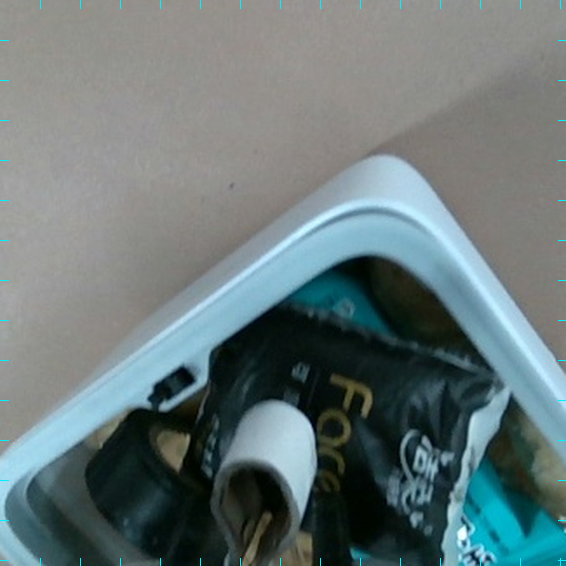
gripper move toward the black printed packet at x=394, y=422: Right: 30 millimeters, up: 30 millimeters, back: 8 millimeters
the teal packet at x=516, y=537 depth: 183 millimeters
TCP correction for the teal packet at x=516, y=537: Right: 67 millimeters, down: 11 millimeters
